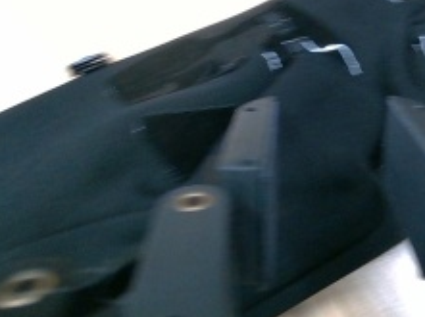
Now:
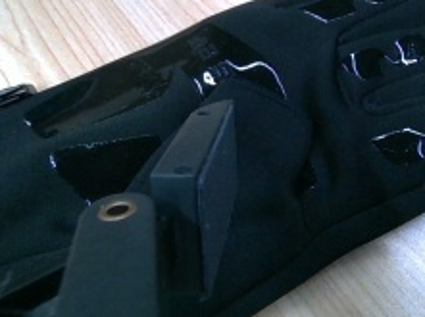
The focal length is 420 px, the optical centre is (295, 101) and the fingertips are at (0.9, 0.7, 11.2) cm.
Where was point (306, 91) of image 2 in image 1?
[381, 70]
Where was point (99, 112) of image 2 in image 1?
[178, 82]
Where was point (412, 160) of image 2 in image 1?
out of view
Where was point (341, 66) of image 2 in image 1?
[412, 47]
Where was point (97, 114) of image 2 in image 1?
[176, 84]
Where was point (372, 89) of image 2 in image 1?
out of view
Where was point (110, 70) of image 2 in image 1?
[186, 42]
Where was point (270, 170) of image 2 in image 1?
[344, 146]
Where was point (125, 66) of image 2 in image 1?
[201, 39]
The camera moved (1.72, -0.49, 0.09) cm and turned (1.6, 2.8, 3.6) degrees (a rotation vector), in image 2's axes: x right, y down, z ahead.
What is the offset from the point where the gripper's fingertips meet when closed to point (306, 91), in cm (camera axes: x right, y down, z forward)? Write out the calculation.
In image 1: (381, 70)
Lens distortion: small
Corrected for the turn = (381, 70) rotated by (-1.6, -2.8, -3.6) degrees = (358, 77)
Disparity in x = 358 - 306 = 52 px
Pixels from centre = 358 - 295 = 63 px
Depth = (focal length * move right - pixels from centre * move ahead) / disparity = (420 * 1.72 - 63 * 0.09) / 52 = (722.4 - 5.67) / 52 = 716.73 / 52 = 13.8 cm
Right of the camera = (x - centre x) * depth / focal length = (306 - 295) * 13.8 / 420 = 0.4 cm
Down from the camera = (y - centre y) * depth / focal length = (91 - 101) * 13.8 / 420 = -0.3 cm
Offset = (right, down, depth) - fingertips = (0.4, -0.3, 13.8) - (0.9, 0.7, 11.2) = (-0.5, -1.0, 2.6) cm
Between the fingers? no
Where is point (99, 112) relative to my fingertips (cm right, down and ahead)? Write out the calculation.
In image 1: (178, 82)
Lens distortion: small
Corrected for the turn = (178, 82) rotated by (-1.6, -2.8, -3.6) degrees = (155, 102)
Disparity in x = 155 - 99 = 56 px
Pixels from centre = 155 - 295 = -140 px
Depth = (focal length * move right - pixels from centre * move ahead) / disparity = (420 * 1.72 - (-140) * 0.09) / 56 = (722.4 - (-12.6)) / 56 = 735 / 56 = 13.1 cm
Right of the camera = (x - centre x) * depth / focal length = (99 - 295) * 13.1 / 420 = -6.1 cm
Down from the camera = (y - centre y) * depth / focal length = (112 - 101) * 13.1 / 420 = 0.3 cm
Offset = (right, down, depth) - fingertips = (-6.1, 0.3, 13.1) - (0.9, 0.7, 11.2) = (-7.0, -0.4, 1.9) cm
Between the fingers? no
